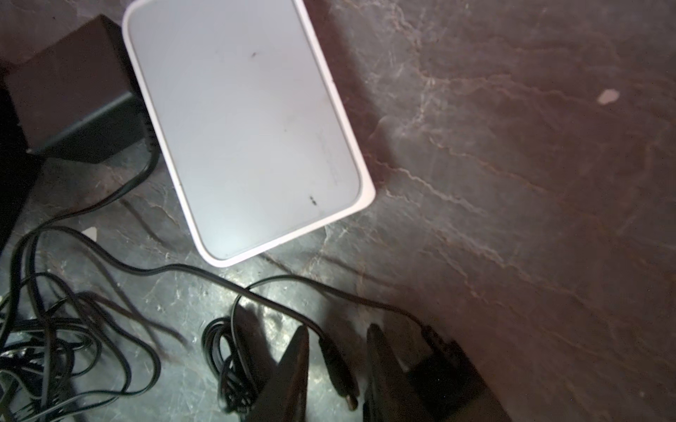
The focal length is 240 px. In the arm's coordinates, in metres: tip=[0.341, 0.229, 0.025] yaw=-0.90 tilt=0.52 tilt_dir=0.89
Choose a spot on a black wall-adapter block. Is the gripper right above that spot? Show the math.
Black wall-adapter block: at (74, 88)
Where the gripper would land: (334, 325)
Error right in the image: about -0.098 m
Error up in the image: about 0.092 m
Image right, in the arm's axes = (cos(yaw), sin(yaw)) = (cos(-0.90), sin(-0.90)) = (0.622, -0.783)
Image up, in the arm's axes = (-sin(yaw), cos(yaw)) = (0.783, 0.622)
Move = error right * image right + error up * image up = -0.098 * (0.622, -0.783) + 0.092 * (0.783, 0.622) = (0.011, 0.134) m
Goal = tip + move = (0.341, 0.229) + (0.011, 0.134) = (0.352, 0.363) m
Length of the move = sqrt(0.011^2 + 0.134^2) = 0.134 m
Lined up (within 0.02 m)? 0.134 >= 0.02, so no
